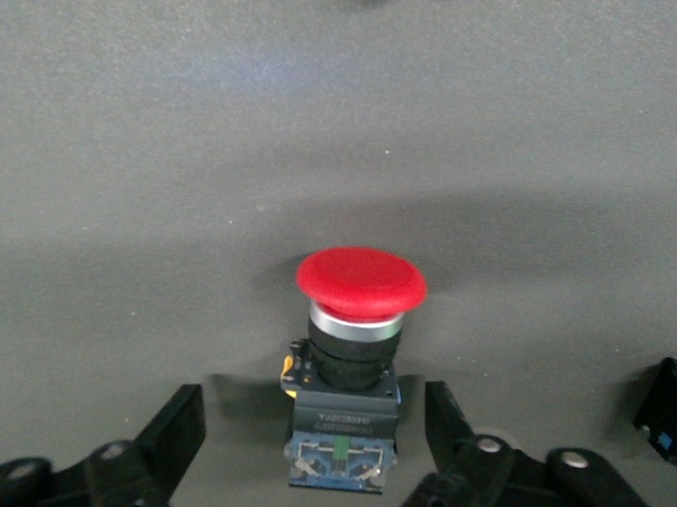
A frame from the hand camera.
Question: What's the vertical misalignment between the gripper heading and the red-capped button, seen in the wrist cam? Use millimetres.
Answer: Up: 59 mm.

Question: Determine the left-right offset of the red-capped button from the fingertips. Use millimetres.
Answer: Right: 15 mm.

